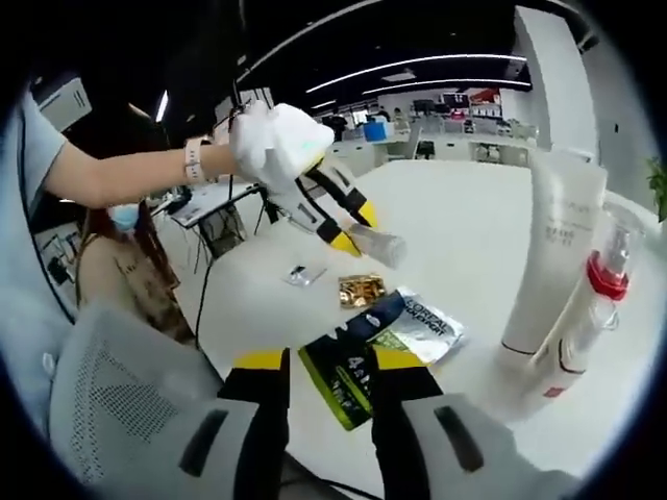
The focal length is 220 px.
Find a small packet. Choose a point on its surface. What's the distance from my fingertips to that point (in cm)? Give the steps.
Where the fingertips would meet: at (349, 339), depth ≈ 12.8 cm
Small packet: at (360, 291), depth ≈ 29.5 cm
Forward = object depth - fingertip depth = 29.5 - 12.8 = 16.7 cm
Right of the fingertips ≈ 2.9 cm
Down from the fingertips ≈ 0.1 cm
Distance = √(forward² + right² + down²) = √(16.7² + 2.9² + 0.1²) = 17.0 cm
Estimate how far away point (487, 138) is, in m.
1.980
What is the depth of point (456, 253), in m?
0.308
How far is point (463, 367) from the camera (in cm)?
15.9
